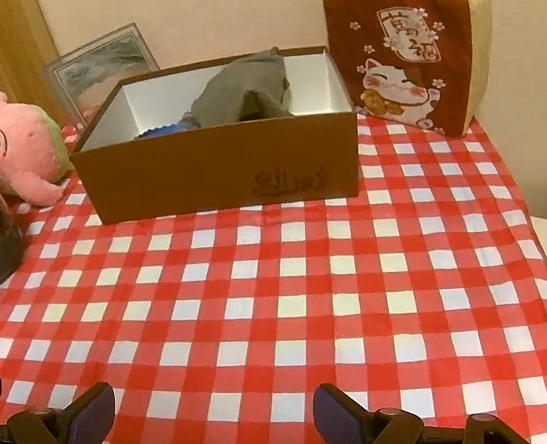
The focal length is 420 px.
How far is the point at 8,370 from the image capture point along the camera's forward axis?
375mm

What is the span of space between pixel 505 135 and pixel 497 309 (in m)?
0.69

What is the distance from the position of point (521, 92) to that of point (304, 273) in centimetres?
74.9

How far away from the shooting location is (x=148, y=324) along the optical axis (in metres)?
0.41

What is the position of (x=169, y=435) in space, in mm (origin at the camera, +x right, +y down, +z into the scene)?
(-83, 175, 311)

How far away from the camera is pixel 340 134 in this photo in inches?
18.31

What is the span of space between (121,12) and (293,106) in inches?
16.81

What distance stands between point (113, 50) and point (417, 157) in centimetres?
58.8

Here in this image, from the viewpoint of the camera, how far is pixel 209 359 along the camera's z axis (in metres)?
0.37

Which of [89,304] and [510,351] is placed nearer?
[510,351]

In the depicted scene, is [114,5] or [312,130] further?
[114,5]

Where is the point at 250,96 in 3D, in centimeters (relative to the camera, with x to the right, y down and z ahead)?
(-2.6, -16.3, 53.3)

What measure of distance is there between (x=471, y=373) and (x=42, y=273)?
0.51 metres

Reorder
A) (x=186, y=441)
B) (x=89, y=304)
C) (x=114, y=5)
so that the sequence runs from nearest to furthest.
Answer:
(x=186, y=441), (x=89, y=304), (x=114, y=5)

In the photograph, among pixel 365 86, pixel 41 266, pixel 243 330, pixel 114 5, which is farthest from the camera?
pixel 114 5

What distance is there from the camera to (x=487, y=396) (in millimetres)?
304

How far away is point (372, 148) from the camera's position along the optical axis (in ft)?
1.98

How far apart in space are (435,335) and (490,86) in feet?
2.31

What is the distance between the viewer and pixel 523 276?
39.3cm

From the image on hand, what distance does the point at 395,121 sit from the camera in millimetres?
651

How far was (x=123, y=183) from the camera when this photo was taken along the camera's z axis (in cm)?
50.2

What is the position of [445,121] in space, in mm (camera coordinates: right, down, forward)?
(260, -156, 594)

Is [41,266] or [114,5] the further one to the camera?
[114,5]
